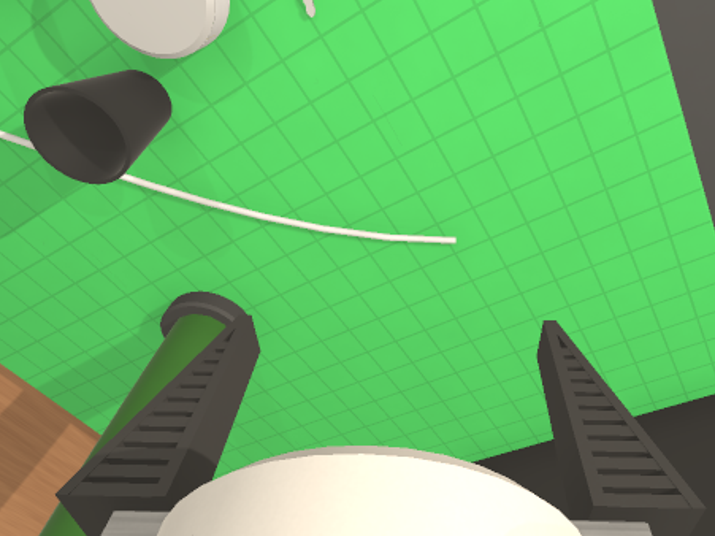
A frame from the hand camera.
I need to move sideways to line up with the cup, and the move is 0.247 m left.
The depth of the cup is 0.374 m.
The approach-axis offset between the TCP and pixel [363, 382] is 0.271 m.
In the left-right direction, pixel [224, 122] is displaced from the claw by 0.160 m left.
In this image, pixel [542, 57] sits on the gripper's right.
Only counting the approach direction, pixel [224, 122] is forward of the fingertip plane by 0.278 m.
Seen from the wrist camera, pixel [363, 382] is offset from the fingertips by 0.068 m left.
